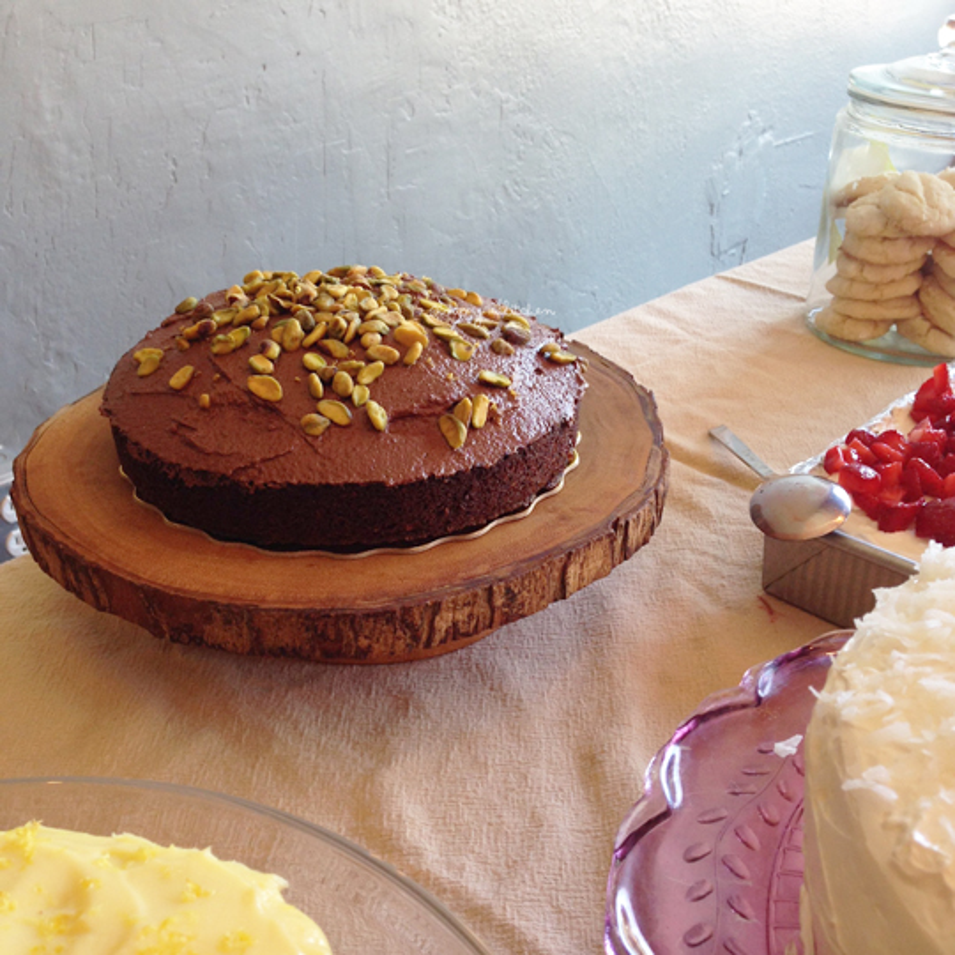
- estimated depth of the silver serving spoon at (789, 497): 0.818 meters
- the round sugar cookie at (874, 289) actual length: 0.068 meters
- the round sugar cookie at (874, 289)/the chocolate cake at (342, 411) closer to camera: the chocolate cake
- the wooden slab cake stand at (320, 584) length: 0.314 meters
- camera depth of the wooden slab cake stand at (320, 584): 0.754 meters
